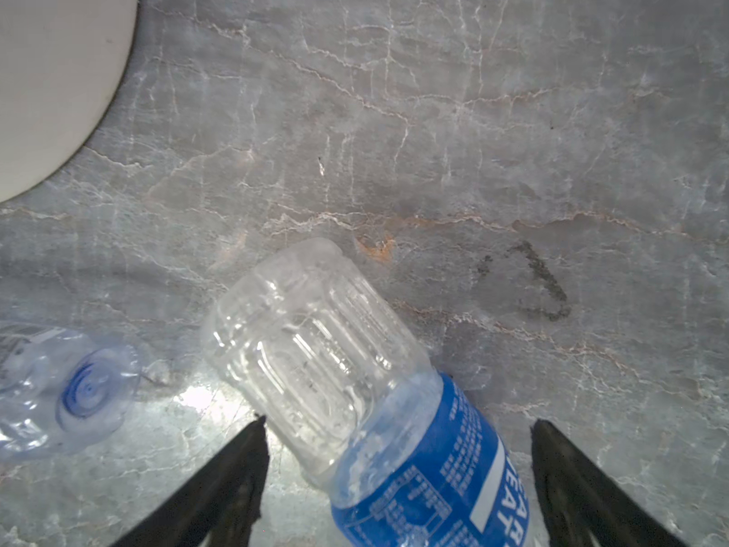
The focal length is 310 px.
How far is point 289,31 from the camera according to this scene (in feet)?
0.52

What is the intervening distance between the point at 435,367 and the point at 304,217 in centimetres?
9.8

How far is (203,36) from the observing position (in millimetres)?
166

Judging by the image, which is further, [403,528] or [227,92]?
[227,92]

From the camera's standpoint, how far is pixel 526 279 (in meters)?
0.14

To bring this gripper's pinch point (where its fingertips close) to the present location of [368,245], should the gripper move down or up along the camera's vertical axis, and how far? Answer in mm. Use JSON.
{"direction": "up", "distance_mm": 61}

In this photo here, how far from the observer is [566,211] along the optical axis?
14.0cm

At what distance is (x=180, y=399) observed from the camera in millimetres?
176

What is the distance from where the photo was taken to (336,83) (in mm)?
155

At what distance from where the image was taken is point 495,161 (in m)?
0.14

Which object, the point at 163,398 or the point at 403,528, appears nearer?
the point at 403,528

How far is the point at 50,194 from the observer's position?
183 millimetres

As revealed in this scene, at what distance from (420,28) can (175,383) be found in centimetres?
21.2

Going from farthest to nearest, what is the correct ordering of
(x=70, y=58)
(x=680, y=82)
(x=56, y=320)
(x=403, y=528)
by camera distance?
1. (x=56, y=320)
2. (x=70, y=58)
3. (x=680, y=82)
4. (x=403, y=528)

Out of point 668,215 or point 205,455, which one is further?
point 205,455

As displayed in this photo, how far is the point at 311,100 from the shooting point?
15.8cm

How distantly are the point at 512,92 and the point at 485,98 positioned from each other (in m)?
0.01

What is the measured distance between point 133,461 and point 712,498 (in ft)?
0.97

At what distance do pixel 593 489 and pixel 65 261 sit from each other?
9.68 inches

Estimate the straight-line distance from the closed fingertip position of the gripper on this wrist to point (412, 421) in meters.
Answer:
0.008

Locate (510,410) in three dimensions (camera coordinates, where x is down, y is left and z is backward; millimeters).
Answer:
(64, -74, -148)

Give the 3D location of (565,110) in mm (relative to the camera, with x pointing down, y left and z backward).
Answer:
(-74, -99, -138)

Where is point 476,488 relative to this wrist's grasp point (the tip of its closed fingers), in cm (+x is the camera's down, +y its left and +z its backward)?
(1.6, -2.6, 0.0)

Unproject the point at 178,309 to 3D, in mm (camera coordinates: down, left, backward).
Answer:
(17, 96, -174)

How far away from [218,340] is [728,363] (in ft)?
0.83

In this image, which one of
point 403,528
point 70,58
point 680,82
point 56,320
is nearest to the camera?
point 403,528

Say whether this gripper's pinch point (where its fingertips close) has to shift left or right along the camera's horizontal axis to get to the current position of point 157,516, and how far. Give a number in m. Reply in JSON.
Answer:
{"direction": "left", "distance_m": 0.050}
